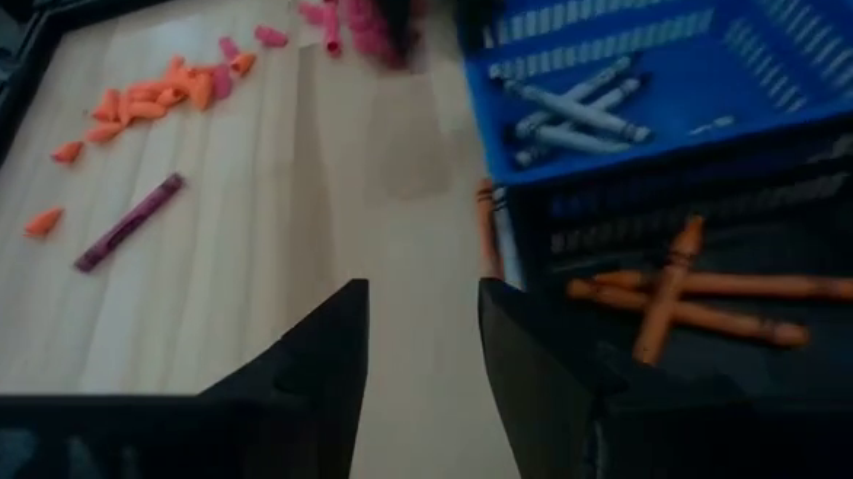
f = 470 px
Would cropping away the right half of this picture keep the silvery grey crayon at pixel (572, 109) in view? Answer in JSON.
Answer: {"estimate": "no"}
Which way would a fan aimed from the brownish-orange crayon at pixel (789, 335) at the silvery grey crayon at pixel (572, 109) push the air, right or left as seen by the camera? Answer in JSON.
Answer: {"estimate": "left"}
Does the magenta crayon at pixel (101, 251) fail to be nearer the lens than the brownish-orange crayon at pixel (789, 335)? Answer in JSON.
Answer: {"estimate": "yes"}
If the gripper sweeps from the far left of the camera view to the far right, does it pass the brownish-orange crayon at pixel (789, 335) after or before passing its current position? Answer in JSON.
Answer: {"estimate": "after"}
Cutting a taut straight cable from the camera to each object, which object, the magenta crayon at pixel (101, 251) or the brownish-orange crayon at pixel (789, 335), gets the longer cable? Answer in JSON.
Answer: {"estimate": "the magenta crayon"}
